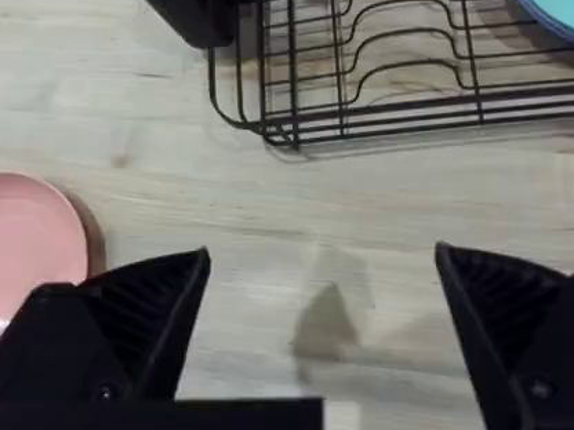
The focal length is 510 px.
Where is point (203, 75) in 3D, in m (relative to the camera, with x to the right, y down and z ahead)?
(-0.075, -0.126, 0.458)

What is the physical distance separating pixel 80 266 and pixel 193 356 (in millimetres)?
127

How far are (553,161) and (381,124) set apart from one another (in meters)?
0.139

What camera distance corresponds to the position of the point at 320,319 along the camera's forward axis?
1.290ft

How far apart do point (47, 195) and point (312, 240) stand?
24.1cm

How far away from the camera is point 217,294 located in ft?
1.355

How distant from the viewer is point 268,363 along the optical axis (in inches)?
15.50

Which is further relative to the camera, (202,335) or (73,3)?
(73,3)

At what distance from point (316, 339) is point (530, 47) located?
29.6cm

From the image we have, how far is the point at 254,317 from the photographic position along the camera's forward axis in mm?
403

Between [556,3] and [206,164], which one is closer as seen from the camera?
[556,3]

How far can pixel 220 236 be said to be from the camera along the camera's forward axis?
1.387ft

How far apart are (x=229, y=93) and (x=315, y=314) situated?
0.208 m

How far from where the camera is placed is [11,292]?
1.466 ft

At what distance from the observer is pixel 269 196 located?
422mm

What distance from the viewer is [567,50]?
0.398 m

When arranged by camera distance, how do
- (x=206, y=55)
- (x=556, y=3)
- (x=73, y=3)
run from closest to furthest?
(x=556, y=3) < (x=206, y=55) < (x=73, y=3)

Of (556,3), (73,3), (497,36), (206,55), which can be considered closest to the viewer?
(556,3)

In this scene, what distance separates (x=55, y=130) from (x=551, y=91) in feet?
1.412

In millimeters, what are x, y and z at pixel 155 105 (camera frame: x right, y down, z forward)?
(-118, -99, 460)

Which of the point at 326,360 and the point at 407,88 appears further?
the point at 407,88

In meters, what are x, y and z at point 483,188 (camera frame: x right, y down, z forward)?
(0.155, -0.021, 0.390)

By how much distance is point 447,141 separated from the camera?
0.403 m
